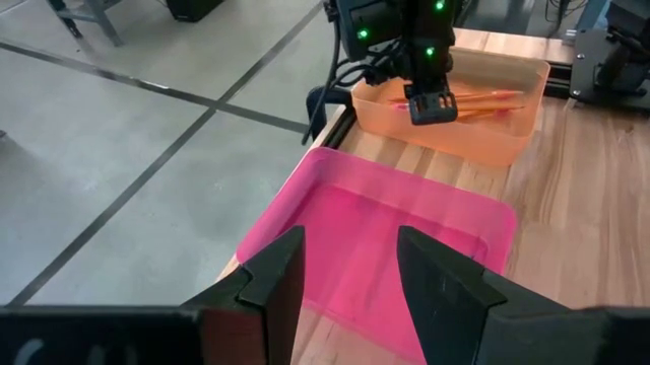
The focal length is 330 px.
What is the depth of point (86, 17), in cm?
297.8
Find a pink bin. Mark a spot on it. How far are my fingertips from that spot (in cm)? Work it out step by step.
Where the fingertips would meet: at (357, 243), depth ≈ 11.0 cm
Pink bin: at (346, 197), depth ≈ 46.7 cm
Ahead = object depth - fingertip depth = 46.7 - 11.0 = 35.7 cm
Right of the fingertips ≈ 1.8 cm
Down from the fingertips ≈ -0.2 cm
Total distance = √(ahead² + right² + down²) = √(35.7² + 1.8² + (-0.2)²) = 35.7 cm
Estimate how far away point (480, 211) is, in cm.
37.8
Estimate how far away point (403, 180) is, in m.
0.410
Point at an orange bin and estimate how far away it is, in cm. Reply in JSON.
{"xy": [485, 138], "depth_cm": 45.1}
